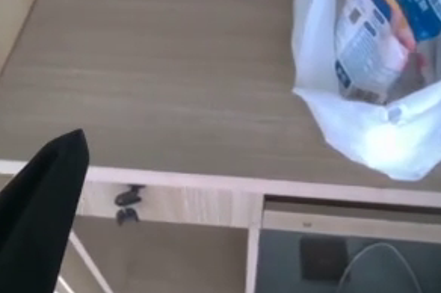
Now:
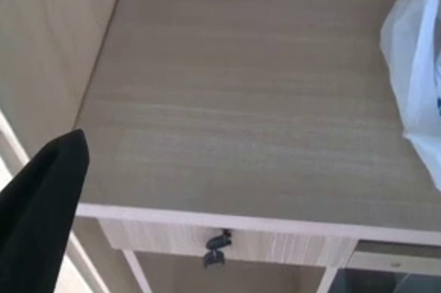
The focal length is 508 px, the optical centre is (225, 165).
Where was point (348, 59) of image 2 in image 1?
[262, 28]
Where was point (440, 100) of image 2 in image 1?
[338, 62]
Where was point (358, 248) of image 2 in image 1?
[267, 206]
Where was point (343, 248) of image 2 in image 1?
[252, 205]
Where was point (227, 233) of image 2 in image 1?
[135, 189]
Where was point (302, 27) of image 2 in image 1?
out of view
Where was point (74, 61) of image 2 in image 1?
out of view
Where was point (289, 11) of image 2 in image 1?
out of view
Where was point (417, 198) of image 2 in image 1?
[312, 153]
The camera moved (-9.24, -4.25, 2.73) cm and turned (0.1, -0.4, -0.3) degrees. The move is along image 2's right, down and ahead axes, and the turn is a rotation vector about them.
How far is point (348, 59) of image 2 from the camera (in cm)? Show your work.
Match in image 1: (262, 28)
Lens distortion: small
Corrected for the turn = (262, 28) rotated by (-0.1, 0.4, 0.3) degrees = (266, 29)
Shift in x = 266 − 348 = -82 px
Pixels from centre = 266 − 225 = 41 px
Depth = (focal length × move right − pixels from centre × move ahead) / shift = (508 × (-9.24) − 41 × 2.73) / (-82) = (-4693.92 − 111.93) / (-82) = -4805.85 / (-82) = 58.6 cm
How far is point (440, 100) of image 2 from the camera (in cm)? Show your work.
Match in image 1: (338, 62)
Lens distortion: small
Corrected for the turn = (338, 62) rotated by (-0.1, 0.4, 0.3) degrees = (342, 63)
Shift in x = 342 − 440 = -98 px
Pixels from centre = 342 − 225 = 117 px
Depth = (focal length × move right − pixels from centre × move ahead) / shift = (508 × (-9.24) − 117 × 2.73) / (-98) = (-4693.92 − 319.41) / (-98) = -5013.33 / (-98) = 51.2 cm
